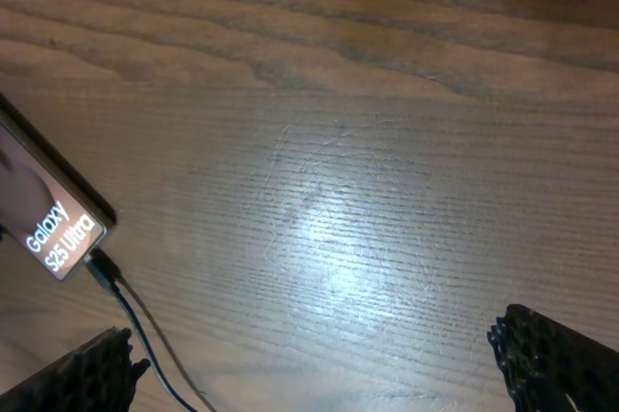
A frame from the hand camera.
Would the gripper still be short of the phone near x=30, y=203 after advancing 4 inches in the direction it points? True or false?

true

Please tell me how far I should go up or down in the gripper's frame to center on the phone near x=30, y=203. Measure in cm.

Move 3.1 centimetres down.

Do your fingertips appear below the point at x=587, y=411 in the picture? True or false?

False.

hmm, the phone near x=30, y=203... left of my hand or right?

My answer: left.

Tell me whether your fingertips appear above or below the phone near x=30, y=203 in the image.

In the image, the fingertips are below the phone near x=30, y=203.

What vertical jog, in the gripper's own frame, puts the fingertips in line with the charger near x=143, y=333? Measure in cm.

Shift 13.1 centimetres down.

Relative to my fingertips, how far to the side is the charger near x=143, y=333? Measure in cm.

Best guess: 11.8 centimetres left.

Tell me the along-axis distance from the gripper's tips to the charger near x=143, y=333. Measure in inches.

Estimated 6.0 inches.

